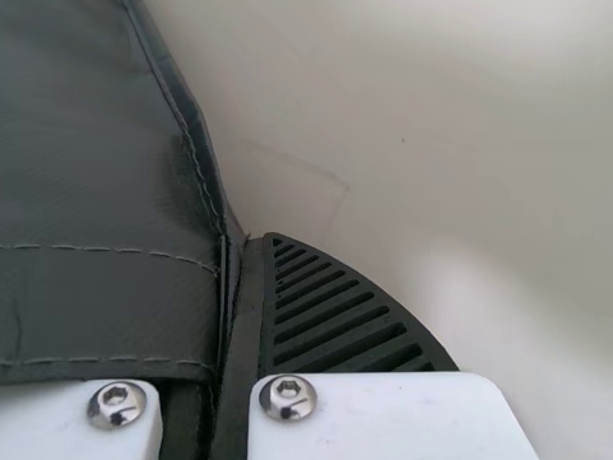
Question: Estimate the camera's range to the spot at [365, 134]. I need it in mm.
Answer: about 175 millimeters

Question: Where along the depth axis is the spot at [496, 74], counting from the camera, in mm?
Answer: about 152 millimeters

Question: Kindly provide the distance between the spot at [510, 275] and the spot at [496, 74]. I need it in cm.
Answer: about 6.0 centimeters

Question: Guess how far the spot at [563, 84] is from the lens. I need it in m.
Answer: about 0.140 meters

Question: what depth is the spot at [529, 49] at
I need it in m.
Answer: about 0.147 meters

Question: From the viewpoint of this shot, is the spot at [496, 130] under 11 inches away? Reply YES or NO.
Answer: YES

